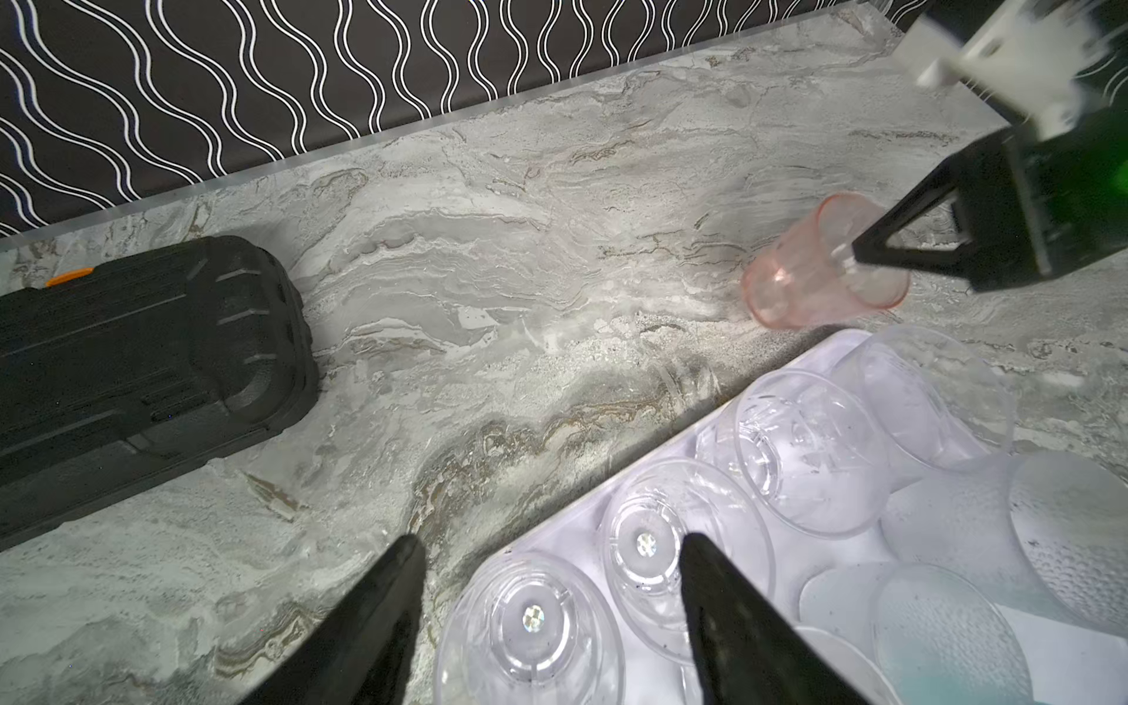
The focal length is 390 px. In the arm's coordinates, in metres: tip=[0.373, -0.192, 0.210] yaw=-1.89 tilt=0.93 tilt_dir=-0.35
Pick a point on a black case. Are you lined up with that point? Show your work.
Black case: pixel (158, 368)
Where the gripper would land if lowered straight down: (543, 548)
Error right in the picture ~ -0.239 m
Error up in the picture ~ 0.095 m
Picture right, in the arm's axes = (cos(yaw), sin(yaw)) = (cos(-1.89), sin(-1.89)) = (-0.314, -0.949)
Picture up, in the arm's axes = (-sin(yaw), cos(yaw)) = (0.949, -0.314)
Move = error right * picture right + error up * picture up = -0.239 * (-0.314, -0.949) + 0.095 * (0.949, -0.314) = (0.165, 0.197) m
Target = tip + move = (0.373, -0.192) + (0.165, 0.197) = (0.538, 0.005) m
Length of the move = sqrt(0.165**2 + 0.197**2) = 0.257 m
Lined up (within 0.02 m)? 0.257 >= 0.02, so no
